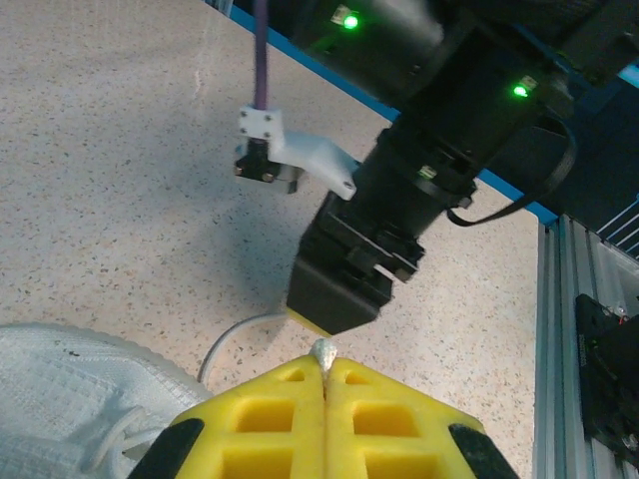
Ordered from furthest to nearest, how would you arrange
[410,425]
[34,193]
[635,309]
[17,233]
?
[635,309] → [34,193] → [17,233] → [410,425]

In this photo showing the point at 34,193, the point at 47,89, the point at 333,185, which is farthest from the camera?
the point at 47,89

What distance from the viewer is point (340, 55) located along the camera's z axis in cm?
16.6

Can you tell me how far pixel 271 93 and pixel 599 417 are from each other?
51.8 centimetres

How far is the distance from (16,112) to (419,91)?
1.135 ft

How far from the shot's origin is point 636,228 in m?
0.613

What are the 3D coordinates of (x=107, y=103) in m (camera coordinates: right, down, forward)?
(-0.213, -0.136, 0.387)

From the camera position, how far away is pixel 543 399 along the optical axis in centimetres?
35.1

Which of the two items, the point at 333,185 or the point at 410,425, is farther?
the point at 333,185

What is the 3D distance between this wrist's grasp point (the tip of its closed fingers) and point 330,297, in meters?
0.132

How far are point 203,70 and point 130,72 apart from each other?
9.7 centimetres

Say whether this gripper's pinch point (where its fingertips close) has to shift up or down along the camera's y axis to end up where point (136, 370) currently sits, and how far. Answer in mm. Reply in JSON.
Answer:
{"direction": "down", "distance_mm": 35}

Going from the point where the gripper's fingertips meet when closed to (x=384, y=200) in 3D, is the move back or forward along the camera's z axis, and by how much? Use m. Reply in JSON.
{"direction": "forward", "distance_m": 0.117}

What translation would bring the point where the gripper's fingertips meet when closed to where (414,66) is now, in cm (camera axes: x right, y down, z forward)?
(4.0, -10.8, 7.3)

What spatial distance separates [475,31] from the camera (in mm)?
164

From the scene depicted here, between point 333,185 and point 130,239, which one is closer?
point 333,185

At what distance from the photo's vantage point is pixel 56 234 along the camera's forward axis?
272 mm

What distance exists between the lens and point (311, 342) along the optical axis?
295 mm

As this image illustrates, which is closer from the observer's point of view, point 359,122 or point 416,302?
point 416,302

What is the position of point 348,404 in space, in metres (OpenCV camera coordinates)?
(0.005, 0.030, 0.070)

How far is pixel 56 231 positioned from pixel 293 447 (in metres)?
0.285

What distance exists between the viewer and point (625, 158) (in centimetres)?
57.4

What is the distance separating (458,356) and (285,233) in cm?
19.2

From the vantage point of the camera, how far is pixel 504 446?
0.981 feet

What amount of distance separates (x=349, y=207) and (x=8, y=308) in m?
0.211

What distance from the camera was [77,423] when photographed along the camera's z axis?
0.179 m

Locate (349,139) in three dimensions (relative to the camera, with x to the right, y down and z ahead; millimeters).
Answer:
(42, -137, 534)
